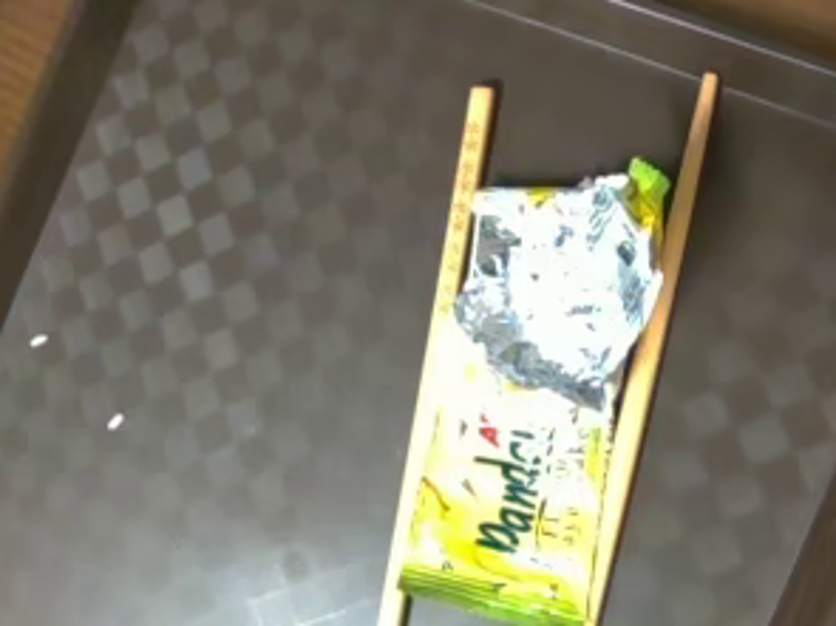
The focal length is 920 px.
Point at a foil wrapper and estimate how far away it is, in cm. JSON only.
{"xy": [559, 290], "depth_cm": 26.7}
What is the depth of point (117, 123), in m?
0.330
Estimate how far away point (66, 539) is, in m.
0.321
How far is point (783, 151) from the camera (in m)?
0.274
